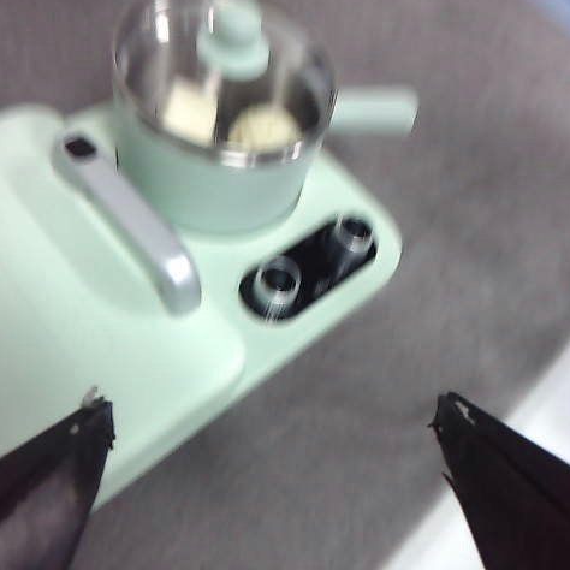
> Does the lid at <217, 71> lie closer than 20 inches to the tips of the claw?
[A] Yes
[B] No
[A]
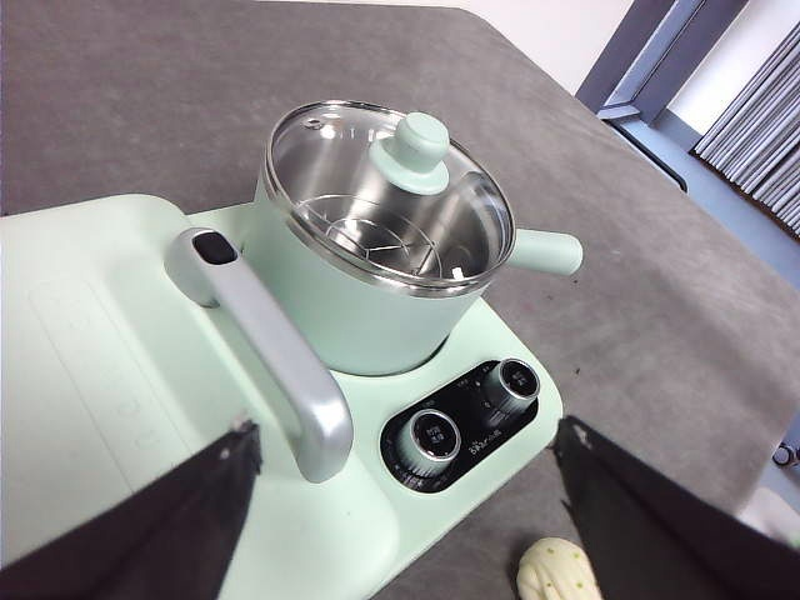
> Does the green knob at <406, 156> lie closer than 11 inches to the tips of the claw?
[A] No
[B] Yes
[B]
